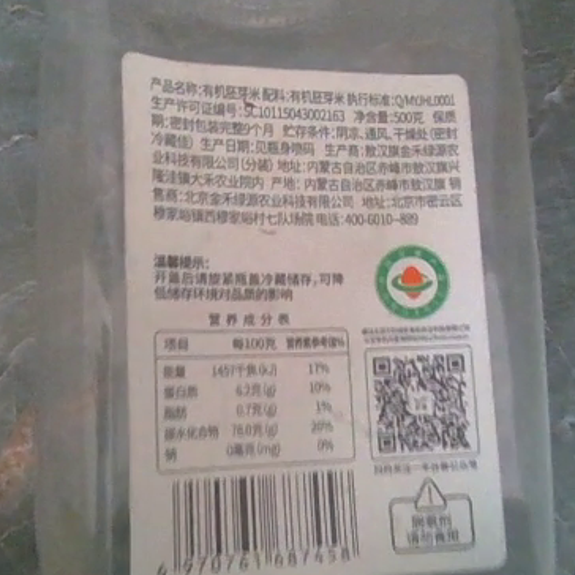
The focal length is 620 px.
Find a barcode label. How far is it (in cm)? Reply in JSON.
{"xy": [274, 514], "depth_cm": 9.6}
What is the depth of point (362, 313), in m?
0.101
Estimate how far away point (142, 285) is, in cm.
9.5
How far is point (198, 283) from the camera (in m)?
0.097
